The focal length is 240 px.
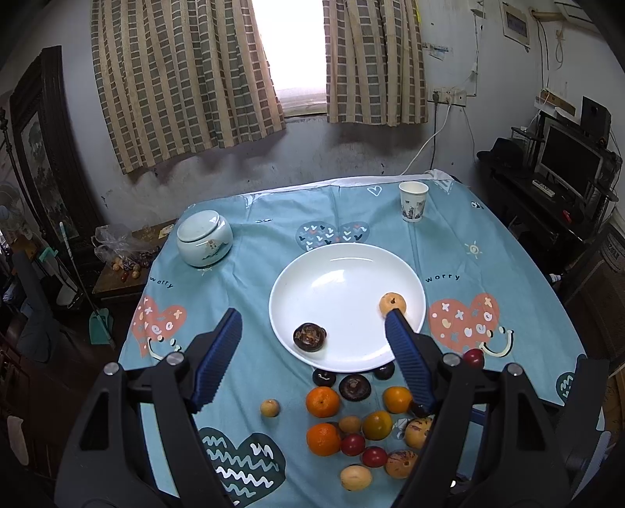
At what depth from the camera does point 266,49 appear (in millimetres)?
768

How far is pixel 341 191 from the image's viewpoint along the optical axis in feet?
2.169

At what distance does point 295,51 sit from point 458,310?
3.659 ft

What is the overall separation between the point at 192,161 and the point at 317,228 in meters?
0.871

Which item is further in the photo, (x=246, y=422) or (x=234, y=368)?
(x=234, y=368)

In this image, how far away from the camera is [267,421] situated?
0.266m

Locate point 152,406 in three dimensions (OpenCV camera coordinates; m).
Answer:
(-0.264, 0.262, 0.264)

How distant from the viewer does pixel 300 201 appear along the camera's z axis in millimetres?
648

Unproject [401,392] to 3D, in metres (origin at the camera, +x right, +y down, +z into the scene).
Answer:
(0.116, 0.188, 0.257)

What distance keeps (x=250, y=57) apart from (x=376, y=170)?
82.9 cm

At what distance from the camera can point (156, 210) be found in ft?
3.861

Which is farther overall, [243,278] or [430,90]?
[430,90]

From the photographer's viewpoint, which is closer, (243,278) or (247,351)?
(247,351)

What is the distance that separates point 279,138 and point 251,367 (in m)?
0.994

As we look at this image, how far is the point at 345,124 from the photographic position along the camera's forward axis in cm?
101.4

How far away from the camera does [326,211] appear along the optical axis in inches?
23.71

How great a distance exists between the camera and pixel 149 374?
63 millimetres

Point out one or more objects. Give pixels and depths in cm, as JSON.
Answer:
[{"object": "round white ceramic plate", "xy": [348, 270], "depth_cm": 45.3}]
